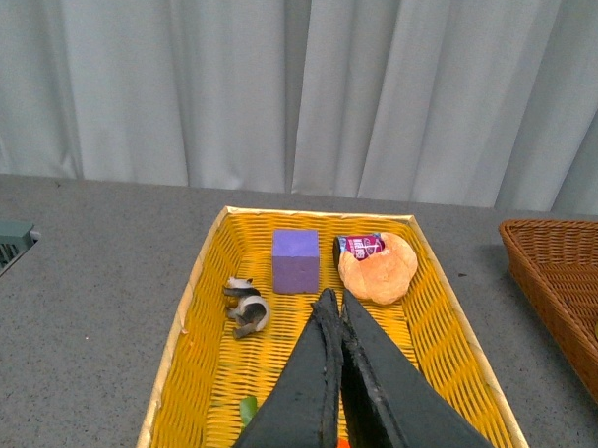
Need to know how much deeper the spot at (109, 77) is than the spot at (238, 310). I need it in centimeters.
about 19.7 centimetres
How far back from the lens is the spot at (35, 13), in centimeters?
about 61.3 centimetres
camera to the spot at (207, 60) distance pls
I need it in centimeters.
about 62.8 centimetres
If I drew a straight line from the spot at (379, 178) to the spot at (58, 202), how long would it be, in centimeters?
about 56.4 centimetres
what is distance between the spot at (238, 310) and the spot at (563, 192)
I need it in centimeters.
about 66.1 centimetres
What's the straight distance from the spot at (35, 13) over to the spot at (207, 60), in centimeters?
about 27.5 centimetres
